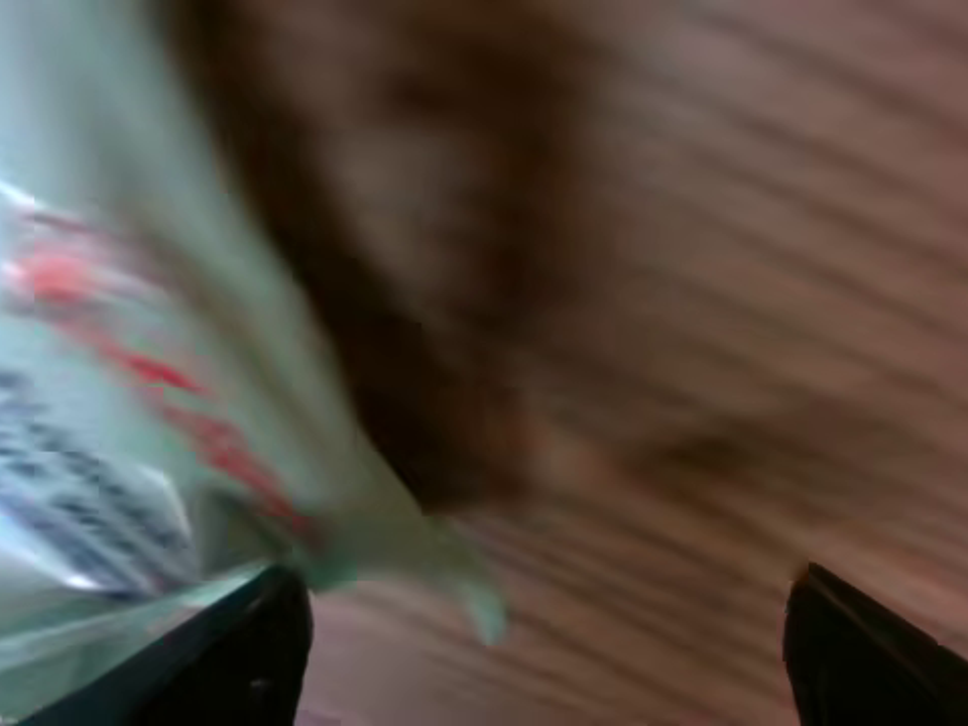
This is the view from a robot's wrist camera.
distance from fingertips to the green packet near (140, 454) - 0.063 m
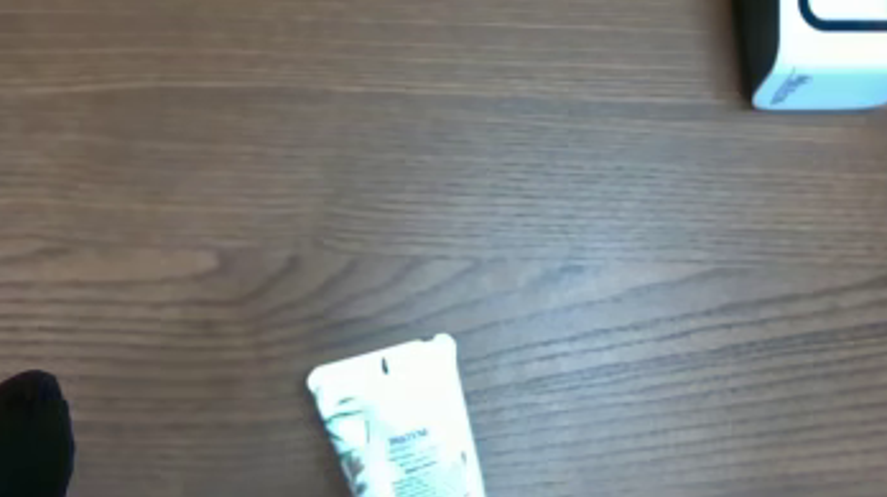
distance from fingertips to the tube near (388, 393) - 0.304 m
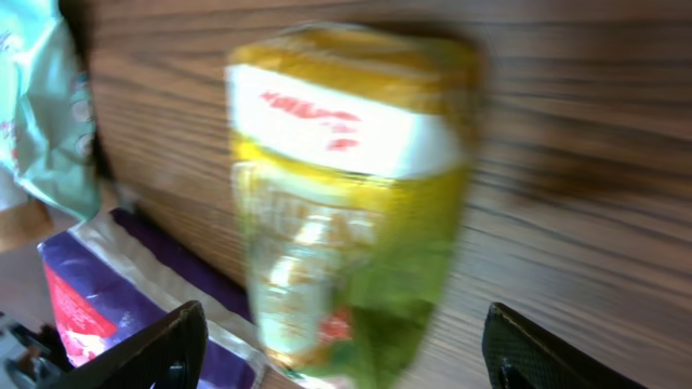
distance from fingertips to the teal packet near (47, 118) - 0.178 m
